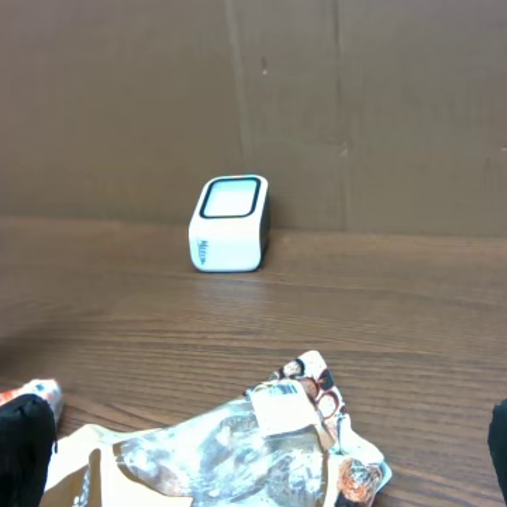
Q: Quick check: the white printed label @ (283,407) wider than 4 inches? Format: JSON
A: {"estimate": false}
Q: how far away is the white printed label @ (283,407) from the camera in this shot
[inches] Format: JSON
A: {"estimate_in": 12.2}
